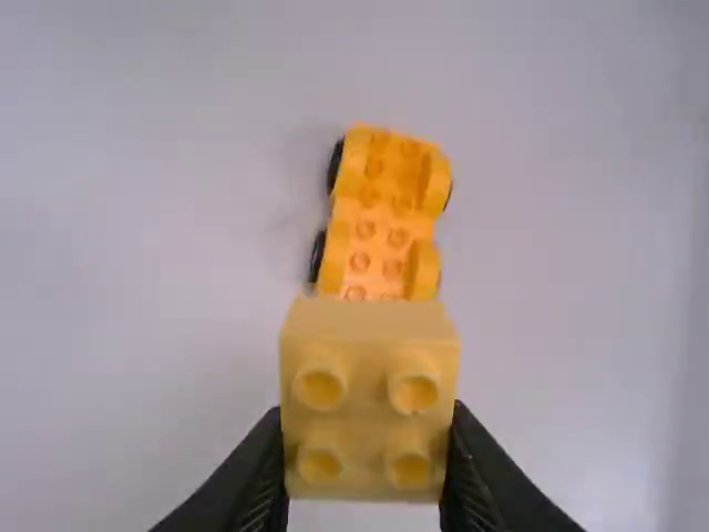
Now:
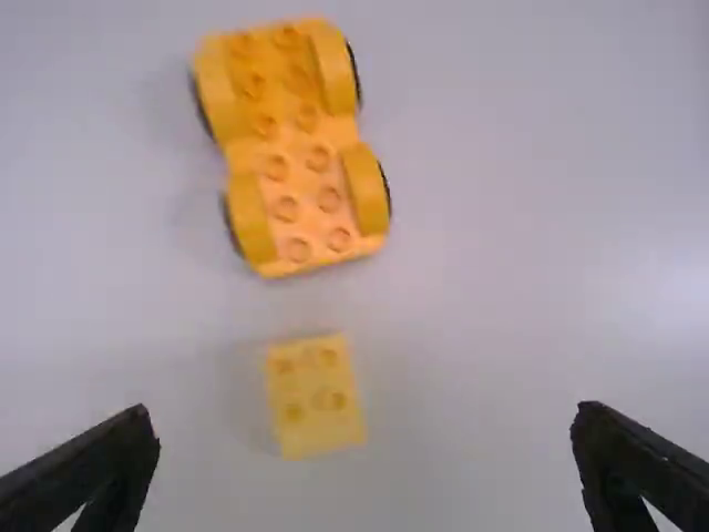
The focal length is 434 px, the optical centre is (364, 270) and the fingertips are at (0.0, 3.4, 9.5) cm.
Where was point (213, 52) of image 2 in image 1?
[362, 136]
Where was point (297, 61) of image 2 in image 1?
[412, 166]
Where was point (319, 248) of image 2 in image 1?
[371, 300]
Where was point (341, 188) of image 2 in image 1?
[405, 265]
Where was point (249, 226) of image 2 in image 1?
[333, 262]
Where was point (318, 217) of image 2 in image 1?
[380, 278]
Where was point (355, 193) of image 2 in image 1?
[416, 274]
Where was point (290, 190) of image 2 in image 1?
[369, 250]
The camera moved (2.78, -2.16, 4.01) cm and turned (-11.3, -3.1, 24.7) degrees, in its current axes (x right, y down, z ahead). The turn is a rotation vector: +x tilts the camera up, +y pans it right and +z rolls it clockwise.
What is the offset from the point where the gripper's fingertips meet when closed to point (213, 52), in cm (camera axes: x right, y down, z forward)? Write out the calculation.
Match in image 1: (362, 136)
Lens distortion: small
With the camera's turn undone = (362, 136) rotated by (11.3, 3.1, -24.7) degrees = (306, 48)
Disparity in x = 306 - 213 = 93 px
Pixels from centre = 306 - 364 = -58 px
Depth = (focal length * move right - pixels from centre * move ahead) / disparity = (434 * 2.78 - (-58) * 4.01) / 93 = (1206.52 - (-232.58)) / 93 = 1439.1 / 93 = 15.5 cm
Right of the camera: about -5.5 cm
Down from the camera: about -7.9 cm
Offset = (right, down, depth) - fingertips = (-5.5, -7.9, 15.5) - (0.0, 3.4, 9.5) = (-5.5, -11.3, 6.0) cm
Between the fingers? no
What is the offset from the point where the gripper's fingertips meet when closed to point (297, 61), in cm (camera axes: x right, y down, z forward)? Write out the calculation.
Match in image 1: (412, 166)
Lens distortion: small
With the camera's turn undone = (412, 166) rotated by (11.3, 3.1, -24.7) degrees = (369, 55)
Disparity in x = 369 - 297 = 72 px
Pixels from centre = 369 - 364 = 5 px
Depth = (focal length * move right - pixels from centre * move ahead) / disparity = (434 * 2.78 - 5 * 4.01) / 72 = (1206.52 - 20.05) / 72 = 1186.47 / 72 = 16.5 cm
Right of the camera = (x - centre x) * depth / focal length = (297 - 364) * 16.5 / 434 = -2.5 cm
Down from the camera = (y - centre y) * depth / focal length = (61 - 270) * 16.5 / 434 = -7.9 cm
Offset = (right, down, depth) - fingertips = (-2.5, -7.9, 16.5) - (0.0, 3.4, 9.5) = (-2.5, -11.3, 7.0) cm
Between the fingers? no
